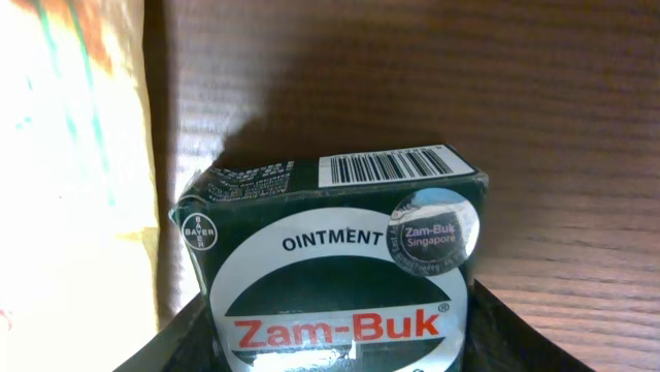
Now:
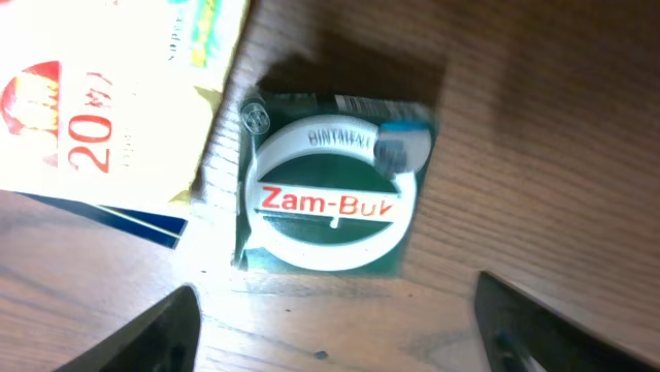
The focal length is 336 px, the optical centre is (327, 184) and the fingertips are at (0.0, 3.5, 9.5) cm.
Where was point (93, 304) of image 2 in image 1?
out of view
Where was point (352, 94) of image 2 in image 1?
[345, 150]
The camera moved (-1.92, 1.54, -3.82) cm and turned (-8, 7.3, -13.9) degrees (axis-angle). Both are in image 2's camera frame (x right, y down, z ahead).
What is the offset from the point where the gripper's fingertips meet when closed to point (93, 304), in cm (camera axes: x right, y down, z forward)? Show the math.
Match in image 1: out of view, so can't triangulate
Depth by eye ≈ 18.2 cm
Right of the camera ≈ -12.8 cm
Down from the camera ≈ 6.6 cm
From the fingertips = (right, down, depth) − fingertips = (-12.8, 6.6, 18.2) − (0.0, 3.5, 9.5) = (-12.8, 3.1, 8.7) cm
Between the fingers? no
